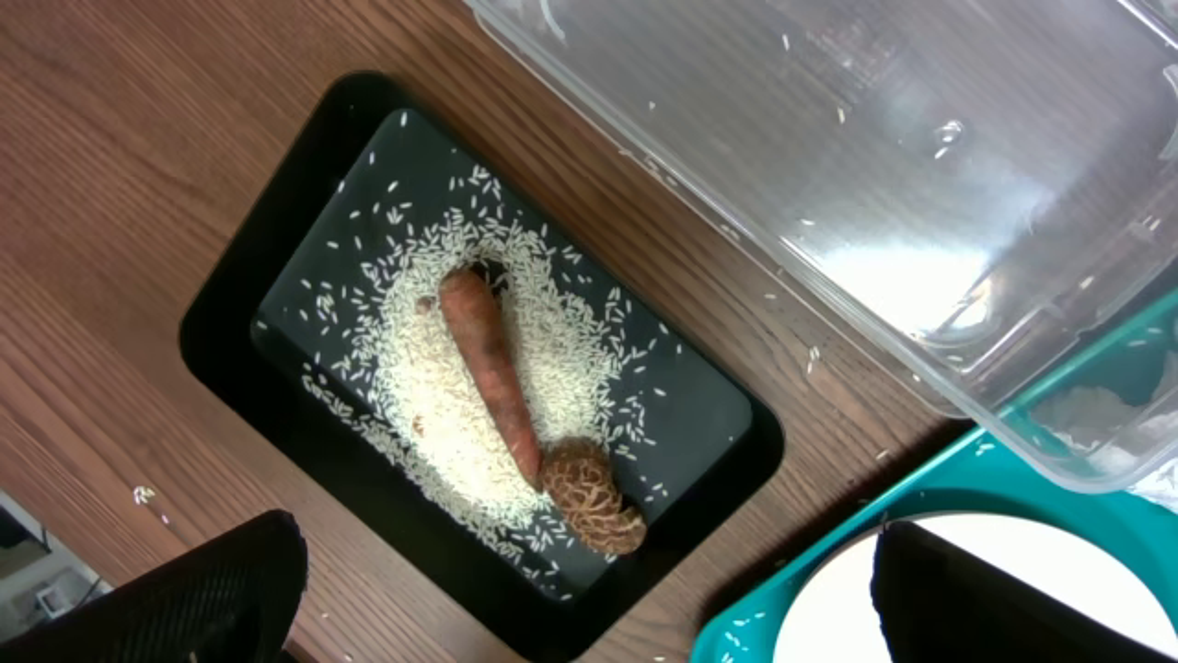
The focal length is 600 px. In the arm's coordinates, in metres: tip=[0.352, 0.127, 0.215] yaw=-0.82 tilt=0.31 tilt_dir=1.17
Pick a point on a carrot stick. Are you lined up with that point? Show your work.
Carrot stick: pixel (468, 304)
Spot straight below the gripper: (645, 328)
Error right in the picture ≈ -0.087 m
Error up in the picture ≈ 0.013 m
Picture right, in the arm's axes = (cos(yaw), sin(yaw)) = (cos(-0.82), sin(-0.82)) = (0.682, -0.731)
Picture up, in the arm's axes = (-sin(yaw), cos(yaw)) = (0.731, 0.682)
Move = error right · picture right + error up · picture up = -0.087 · (0.682, -0.731) + 0.013 · (0.731, 0.682) = (-0.050, 0.072) m
New position = tip + move = (0.352, 0.127) + (-0.050, 0.072) = (0.302, 0.199) m
Length of the move = √((-0.050)² + 0.072²) = 0.088 m
Lined up (within 0.02 m)? 0.088 ≥ 0.02, so no
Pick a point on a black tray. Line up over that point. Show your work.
Black tray: pixel (247, 358)
Spot straight below the gripper: (645, 328)
Error right in the picture ≈ -0.229 m
Error up in the picture ≈ -0.024 m
Picture right, in the arm's axes = (cos(yaw), sin(yaw)) = (cos(-0.82), sin(-0.82)) = (0.682, -0.731)
Picture up, in the arm's axes = (-sin(yaw), cos(yaw)) = (0.731, 0.682)
Move = error right · picture right + error up · picture up = -0.229 · (0.682, -0.731) + (-0.024) · (0.731, 0.682) = (-0.174, 0.151) m
New position = tip + move = (0.352, 0.127) + (-0.174, 0.151) = (0.178, 0.278) m
Length of the move = √((-0.174)² + 0.151²) = 0.230 m
Lined up already (within 0.02 m)? 0.230 ≥ 0.02, so no
